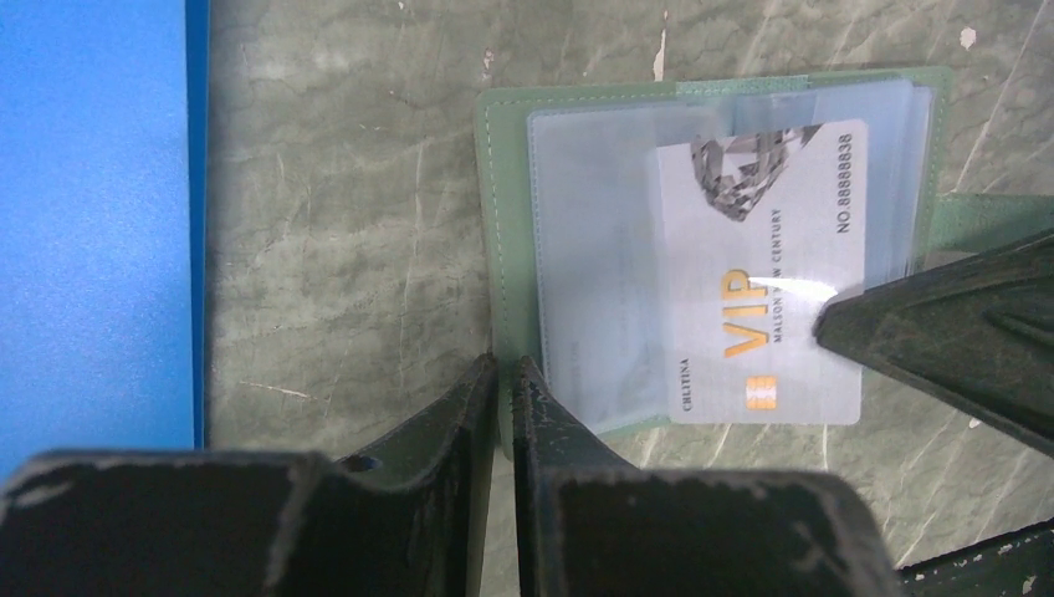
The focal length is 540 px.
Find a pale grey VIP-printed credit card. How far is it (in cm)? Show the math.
Location: (762, 198)
Opposite edges: (763, 133), (763, 422)
Size in the image = 422 - 133 = 289 px
Real size: about 8.3 cm
Distance from the camera = focal length * real size / size in the image = 540 * 8.3 / 289 = 15.5 cm
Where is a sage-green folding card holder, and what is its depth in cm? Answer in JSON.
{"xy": [953, 220], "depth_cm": 19.6}
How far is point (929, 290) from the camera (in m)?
0.131
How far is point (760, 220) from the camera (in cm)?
14.8
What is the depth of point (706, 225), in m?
0.150
